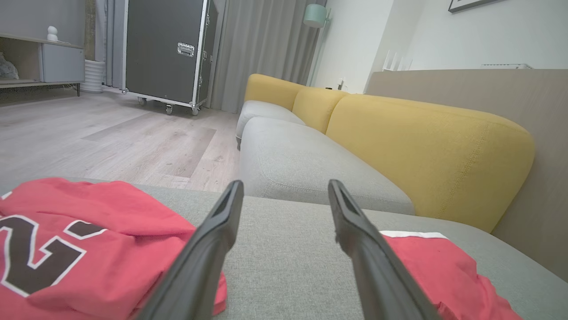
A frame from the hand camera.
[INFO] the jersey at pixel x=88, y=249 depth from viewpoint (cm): 16.6
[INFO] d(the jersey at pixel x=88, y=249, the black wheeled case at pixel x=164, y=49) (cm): 251.0
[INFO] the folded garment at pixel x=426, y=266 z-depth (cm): 24.9
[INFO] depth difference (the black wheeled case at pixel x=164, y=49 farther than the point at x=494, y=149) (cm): 144.9
